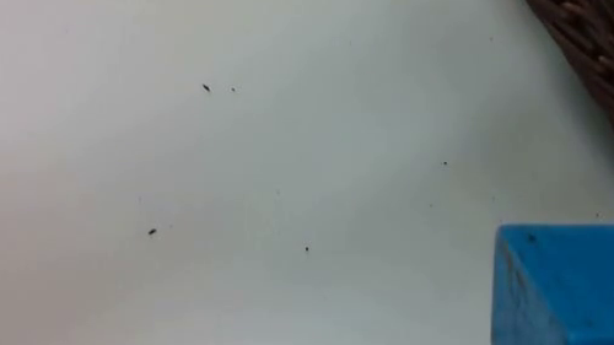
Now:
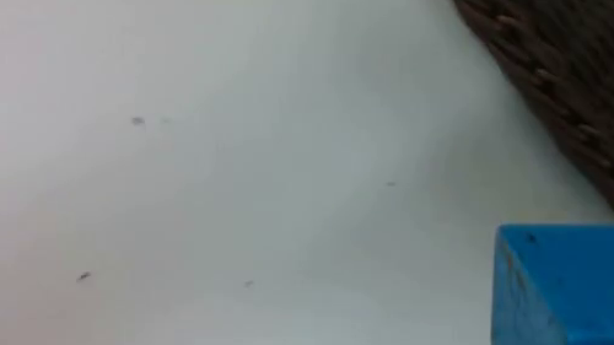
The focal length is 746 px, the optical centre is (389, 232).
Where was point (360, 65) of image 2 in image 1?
[415, 48]
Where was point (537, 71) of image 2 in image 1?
[599, 59]
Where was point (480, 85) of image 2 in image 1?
[531, 73]
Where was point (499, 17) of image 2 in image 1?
[564, 4]
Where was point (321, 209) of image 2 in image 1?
[371, 186]
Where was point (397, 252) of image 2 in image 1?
[443, 232]
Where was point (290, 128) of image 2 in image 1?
[344, 106]
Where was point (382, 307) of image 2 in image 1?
[426, 286]
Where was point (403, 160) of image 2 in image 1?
[453, 143]
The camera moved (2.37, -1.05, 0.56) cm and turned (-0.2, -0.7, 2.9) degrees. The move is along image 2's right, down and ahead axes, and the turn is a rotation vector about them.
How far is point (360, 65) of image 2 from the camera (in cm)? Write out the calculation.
Match in image 1: (415, 48)
Lens distortion: small
Corrected for the turn = (415, 48) rotated by (0.2, 0.7, -2.9) degrees = (415, 44)
Shift in x = 415 - 360 = 55 px
Pixels from centre = 415 - 389 = 26 px
Depth = (focal length * move right - pixels from centre * move ahead) / shift = (746 * 2.37 - 26 * 0.56) / 55 = (1768.02 - 14.56) / 55 = 1753.46 / 55 = 31.9 cm
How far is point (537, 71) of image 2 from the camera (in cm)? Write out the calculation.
Match in image 1: (599, 59)
Lens distortion: small
Corrected for the turn = (599, 59) rotated by (0.2, 0.7, -2.9) degrees = (600, 45)
Shift in x = 600 - 537 = 63 px
Pixels from centre = 600 - 389 = 211 px
Depth = (focal length * move right - pixels from centre * move ahead) / shift = (746 * 2.37 - 211 * 0.56) / 63 = (1768.02 - 118.16) / 63 = 1649.86 / 63 = 26.2 cm
